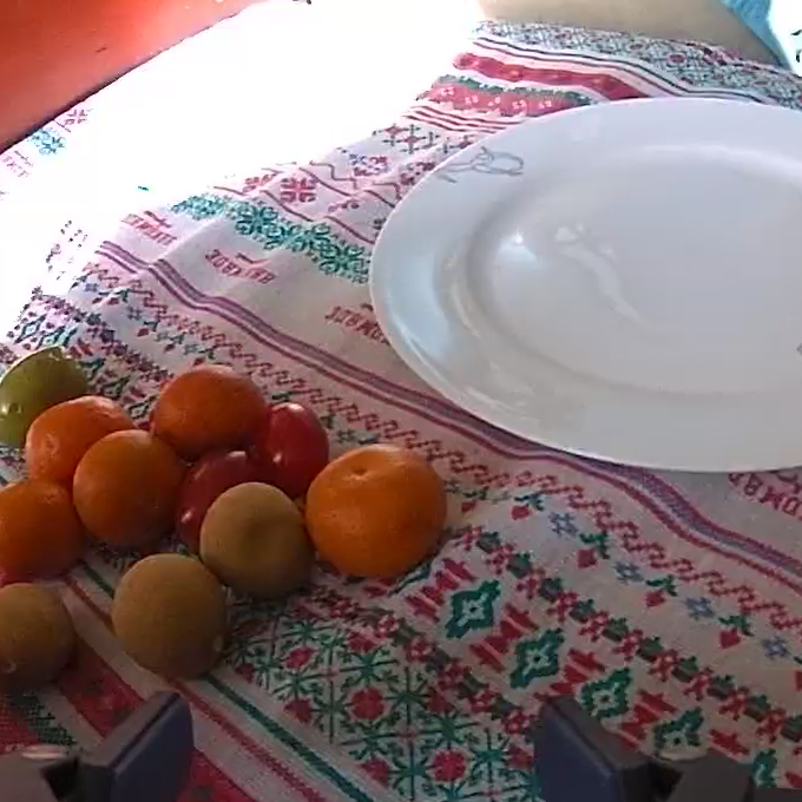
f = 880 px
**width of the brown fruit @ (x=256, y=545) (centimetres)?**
2.5 cm

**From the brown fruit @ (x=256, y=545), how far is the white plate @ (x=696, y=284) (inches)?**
6.2 in

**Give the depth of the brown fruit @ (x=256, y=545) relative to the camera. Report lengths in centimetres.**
20.1 cm

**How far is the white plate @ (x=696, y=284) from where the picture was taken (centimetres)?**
25.0 cm

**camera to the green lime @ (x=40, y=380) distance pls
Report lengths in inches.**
10.5 in

